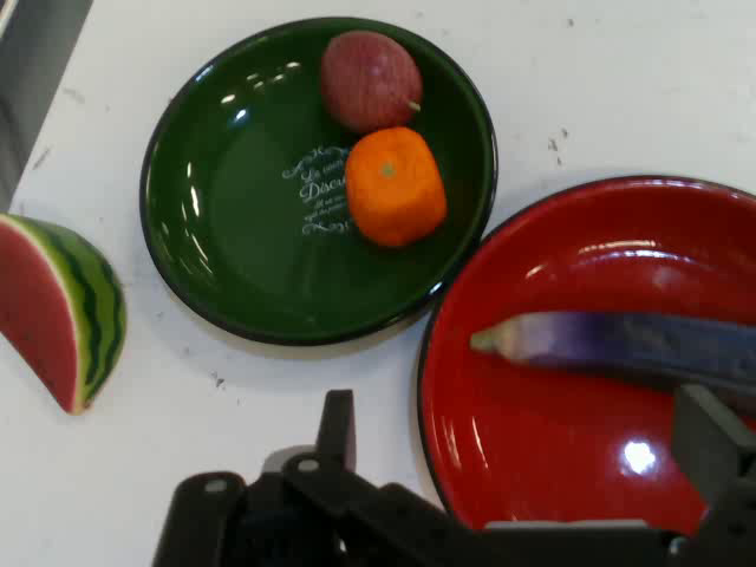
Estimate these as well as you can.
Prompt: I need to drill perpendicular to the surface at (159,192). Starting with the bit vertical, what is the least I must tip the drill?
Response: ~58°

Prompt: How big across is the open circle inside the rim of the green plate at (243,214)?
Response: ~212 mm

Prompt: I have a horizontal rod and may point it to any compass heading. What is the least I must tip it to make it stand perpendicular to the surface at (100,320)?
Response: ~13°

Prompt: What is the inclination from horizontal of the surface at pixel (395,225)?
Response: ~77°

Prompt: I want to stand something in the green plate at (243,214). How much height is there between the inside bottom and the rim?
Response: ~30 mm

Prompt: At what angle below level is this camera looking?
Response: ~68°

